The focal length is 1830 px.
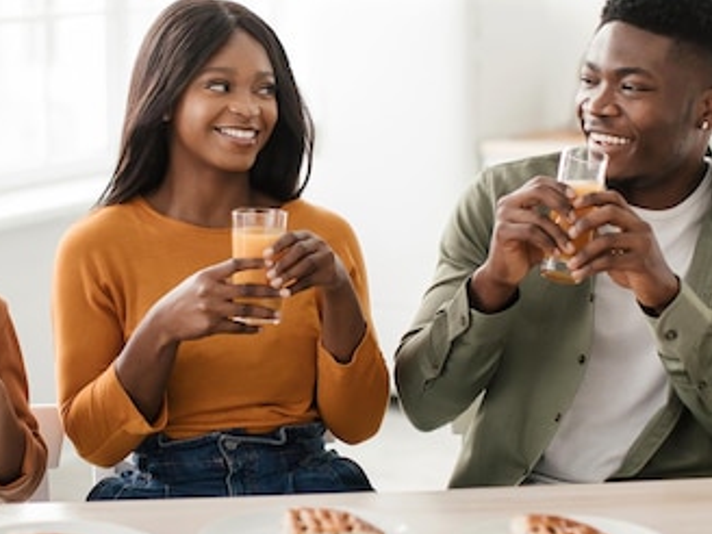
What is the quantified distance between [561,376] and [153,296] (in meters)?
0.58

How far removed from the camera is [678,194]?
265 centimetres

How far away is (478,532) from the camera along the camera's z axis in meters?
1.93

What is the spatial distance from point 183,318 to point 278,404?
0.35 m

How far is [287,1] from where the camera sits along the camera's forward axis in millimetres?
6234

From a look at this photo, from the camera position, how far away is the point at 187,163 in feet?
8.76

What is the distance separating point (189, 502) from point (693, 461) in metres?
0.81

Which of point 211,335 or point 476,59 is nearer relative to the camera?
point 211,335

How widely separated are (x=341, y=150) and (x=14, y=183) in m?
1.10

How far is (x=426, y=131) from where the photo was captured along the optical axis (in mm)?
5430

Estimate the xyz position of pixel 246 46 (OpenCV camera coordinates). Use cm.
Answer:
(-16, -32, 262)

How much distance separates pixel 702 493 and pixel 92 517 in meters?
0.71

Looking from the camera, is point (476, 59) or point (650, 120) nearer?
point (650, 120)

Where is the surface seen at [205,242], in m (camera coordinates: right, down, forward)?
(-0.22, -0.04, 2.62)

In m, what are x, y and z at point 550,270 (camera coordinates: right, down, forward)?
(0.25, 0.00, 2.32)

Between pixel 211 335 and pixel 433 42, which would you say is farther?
pixel 433 42

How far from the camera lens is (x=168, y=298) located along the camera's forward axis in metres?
2.32

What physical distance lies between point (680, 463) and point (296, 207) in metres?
0.67

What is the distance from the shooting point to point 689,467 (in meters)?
2.54

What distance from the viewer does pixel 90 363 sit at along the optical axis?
8.29 ft

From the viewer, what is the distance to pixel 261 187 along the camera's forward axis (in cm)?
274
